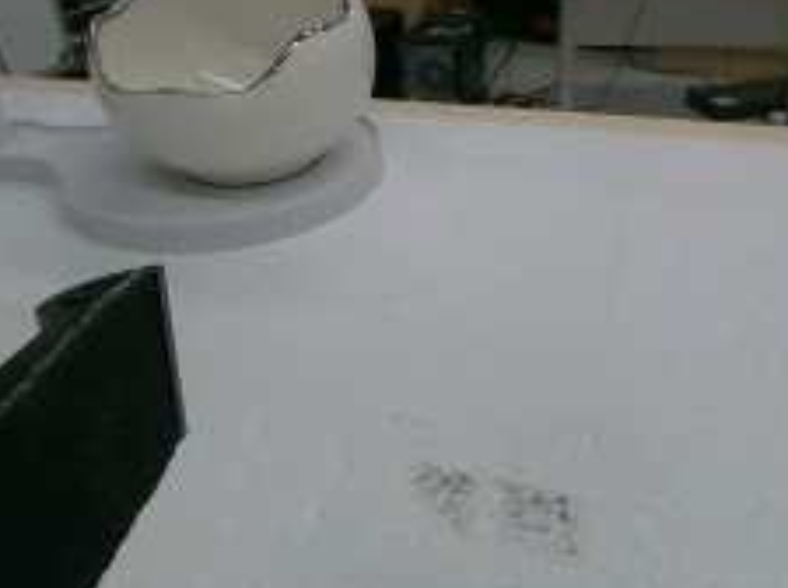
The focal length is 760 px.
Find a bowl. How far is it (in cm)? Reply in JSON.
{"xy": [232, 40], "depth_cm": 41.5}
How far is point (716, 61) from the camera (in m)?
2.367
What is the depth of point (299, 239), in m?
0.357
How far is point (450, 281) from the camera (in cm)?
32.3
